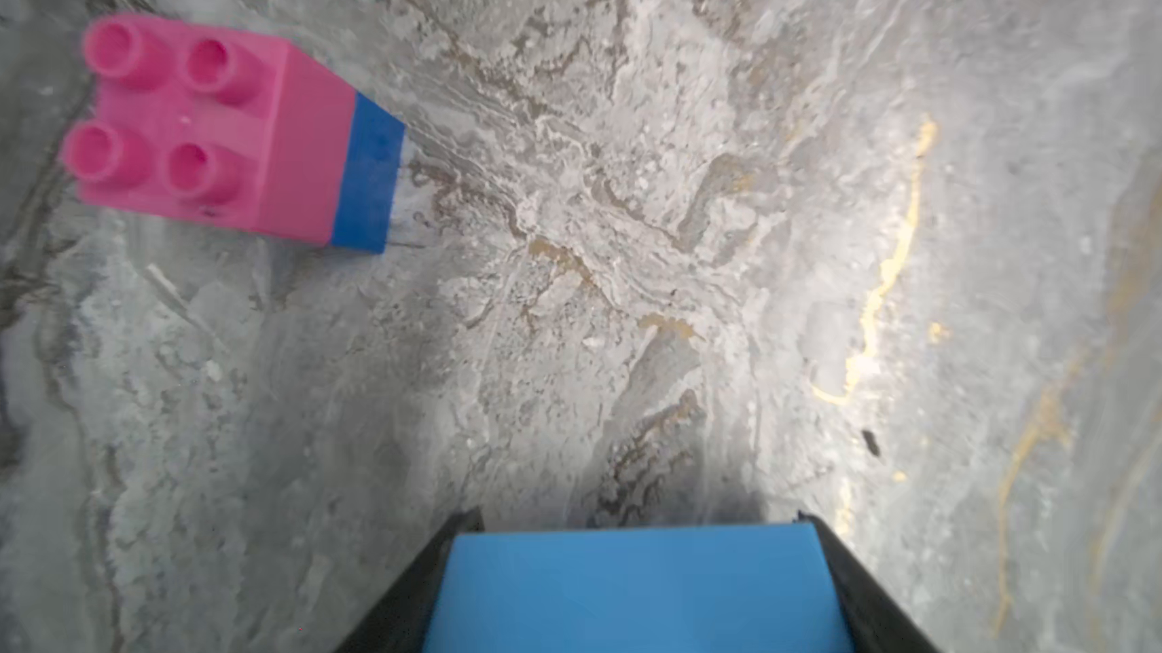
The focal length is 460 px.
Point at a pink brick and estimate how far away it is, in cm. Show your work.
Pixel: (212, 140)
Opposite edges: (192, 220), (226, 29)
Span in pixels = sqrt((226 - 192)**2 + (220 - 29)**2) = 194 px
Physical span ~ 3.2 cm
Depth = focal length * physical span / span in pixels = 460 * 3.2 / 194 = 7.6 cm
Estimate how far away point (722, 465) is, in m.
0.112
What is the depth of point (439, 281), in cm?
11.4
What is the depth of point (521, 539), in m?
0.077
